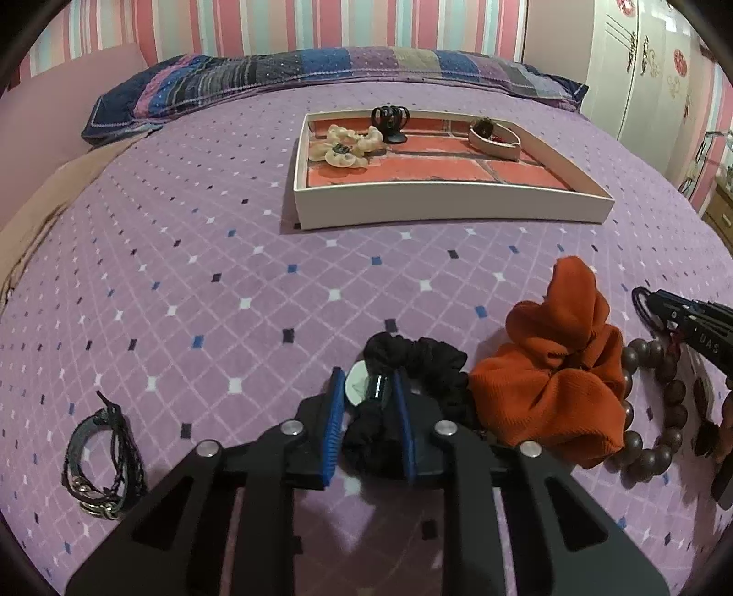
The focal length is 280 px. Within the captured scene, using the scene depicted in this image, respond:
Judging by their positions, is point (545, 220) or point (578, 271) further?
point (545, 220)

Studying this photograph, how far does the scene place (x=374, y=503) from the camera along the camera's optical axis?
0.091 meters

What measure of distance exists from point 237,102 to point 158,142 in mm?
329

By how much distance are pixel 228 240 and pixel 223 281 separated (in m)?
0.045

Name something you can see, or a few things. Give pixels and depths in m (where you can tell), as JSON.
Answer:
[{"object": "black strap bracelet", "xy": [70, 464]}, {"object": "white tray", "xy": [450, 205], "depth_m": 0.203}, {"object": "white wardrobe", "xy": [641, 68]}, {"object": "patchwork pillow", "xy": [320, 72], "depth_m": 0.711}, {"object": "brown wooden bead bracelet", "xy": [675, 394]}, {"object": "black fabric scrunchie", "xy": [427, 361], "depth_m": 0.114}]

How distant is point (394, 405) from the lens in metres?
0.100

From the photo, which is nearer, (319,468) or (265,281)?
(319,468)

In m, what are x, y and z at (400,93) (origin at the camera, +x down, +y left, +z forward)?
(-0.534, -0.085, 0.584)

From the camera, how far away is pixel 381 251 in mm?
188

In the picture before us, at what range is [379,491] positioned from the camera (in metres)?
0.094

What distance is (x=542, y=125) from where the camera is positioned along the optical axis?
506 millimetres

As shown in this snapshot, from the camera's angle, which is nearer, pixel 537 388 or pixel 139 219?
pixel 537 388

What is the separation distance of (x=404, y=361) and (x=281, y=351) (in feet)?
0.206

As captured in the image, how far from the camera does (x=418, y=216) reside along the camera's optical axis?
8.14 inches

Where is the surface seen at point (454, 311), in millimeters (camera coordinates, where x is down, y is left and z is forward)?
(6, -49, 155)

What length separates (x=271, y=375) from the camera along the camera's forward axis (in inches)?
5.06

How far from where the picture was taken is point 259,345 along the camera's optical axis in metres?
0.139

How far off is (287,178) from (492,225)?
0.664 feet
